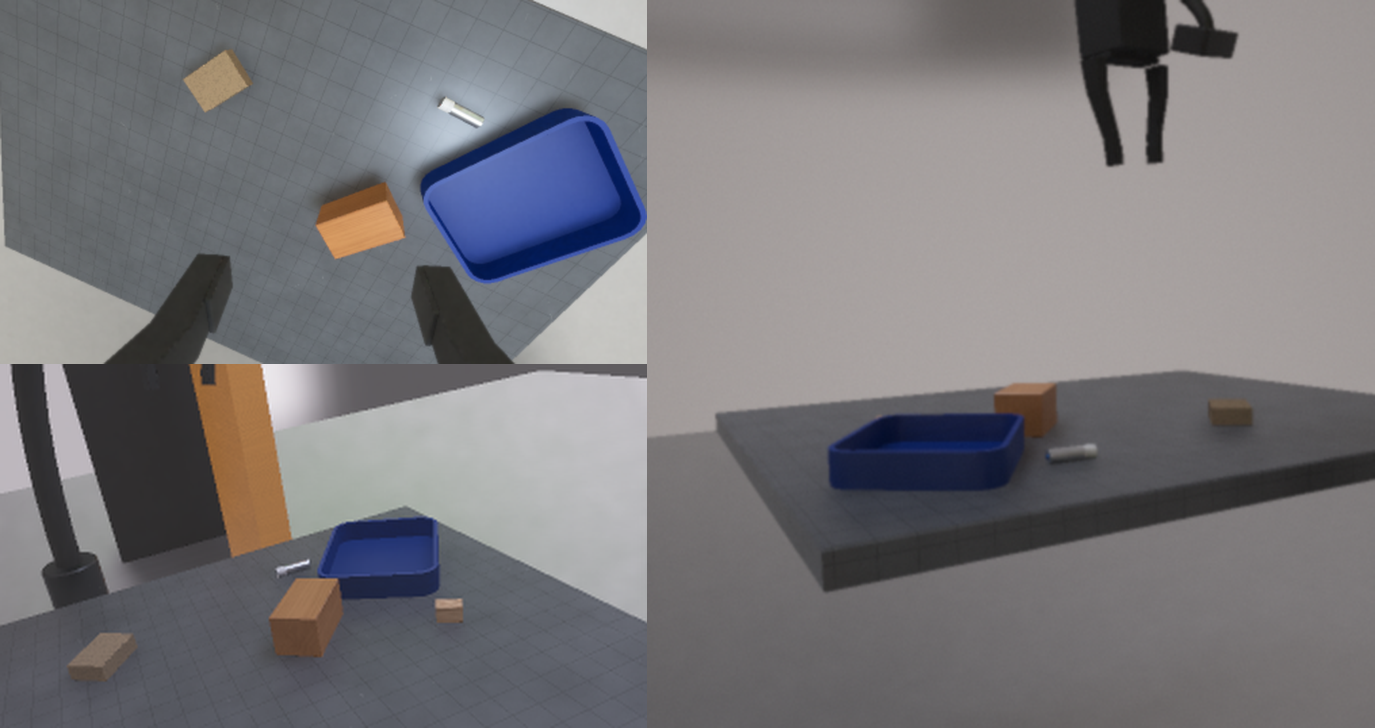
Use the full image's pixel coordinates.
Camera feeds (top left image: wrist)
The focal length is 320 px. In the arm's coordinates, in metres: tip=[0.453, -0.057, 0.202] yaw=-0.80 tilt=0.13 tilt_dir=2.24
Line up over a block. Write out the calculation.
Block: pixel (361, 221)
Where the gripper would land: (361, 101)
Gap right in the picture: about 0.013 m
Gap up in the picture: about -0.133 m
Picture right, in the arm's axes = (cos(yaw), sin(yaw)) = (cos(-0.80), sin(-0.80)) = (0.697, -0.717)
Picture up, in the arm's axes = (-sin(yaw), cos(yaw)) = (0.717, 0.697)
Move = gap right * picture right + gap up * picture up = 0.013 * (0.697, -0.717) + (-0.133) * (0.717, 0.697) = (-0.086, -0.102) m
Target = tip + move = (0.453, -0.057) + (-0.086, -0.102) = (0.367, -0.159) m
Length of the move = sqrt((-0.086)^2 + (-0.102)^2) = 0.133 m
Lined up already (within 0.02 m)? 0.133 >= 0.02, so no
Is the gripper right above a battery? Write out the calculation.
Battery: pixel (460, 112)
Where the gripper would land: (361, 101)
Gap right in the picture: about 0.110 m
Gap up in the picture: about -0.001 m
Picture right, in the arm's axes = (cos(yaw), sin(yaw)) = (cos(-0.80), sin(-0.80)) = (0.697, -0.717)
Picture up, in the arm's axes = (-sin(yaw), cos(yaw)) = (0.717, 0.697)
Move = gap right * picture right + gap up * picture up = 0.110 * (0.697, -0.717) + (-0.001) * (0.717, 0.697) = (0.076, -0.080) m
Target = tip + move = (0.453, -0.057) + (0.076, -0.080) = (0.529, -0.137) m
Length of the move = sqrt(0.076^2 + (-0.080)^2) = 0.110 m
Lined up (within 0.02 m)? 0.110 >= 0.02, so no
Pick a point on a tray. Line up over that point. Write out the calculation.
Tray: pixel (535, 197)
Where the gripper would land: (361, 101)
Gap right in the picture: about 0.216 m
Gap up in the picture: about -0.100 m
Picture right, in the arm's axes = (cos(yaw), sin(yaw)) = (cos(-0.80), sin(-0.80)) = (0.697, -0.717)
Picture up, in the arm's axes = (-sin(yaw), cos(yaw)) = (0.717, 0.697)
Move = gap right * picture right + gap up * picture up = 0.216 * (0.697, -0.717) + (-0.100) * (0.717, 0.697) = (0.079, -0.225) m
Target = tip + move = (0.453, -0.057) + (0.079, -0.225) = (0.532, -0.282) m
Length of the move = sqrt(0.079^2 + (-0.225)^2) = 0.238 m
Lined up already (within 0.02 m)? 0.238 >= 0.02, so no
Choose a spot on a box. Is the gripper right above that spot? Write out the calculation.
Box: pixel (218, 80)
Where the gripper would land: (361, 101)
Gap right in the picture: about -0.169 m
Gap up in the picture: about 0.019 m
Picture right, in the arm's axes = (cos(yaw), sin(yaw)) = (cos(-0.80), sin(-0.80)) = (0.697, -0.717)
Picture up, in the arm's axes = (-sin(yaw), cos(yaw)) = (0.717, 0.697)
Move = gap right * picture right + gap up * picture up = -0.169 * (0.697, -0.717) + 0.019 * (0.717, 0.697) = (-0.104, 0.134) m
Target = tip + move = (0.453, -0.057) + (-0.104, 0.134) = (0.349, 0.077) m
Length of the move = sqrt((-0.104)^2 + 0.134^2) = 0.170 m
Lined up (within 0.02 m)? 0.170 >= 0.02, so no
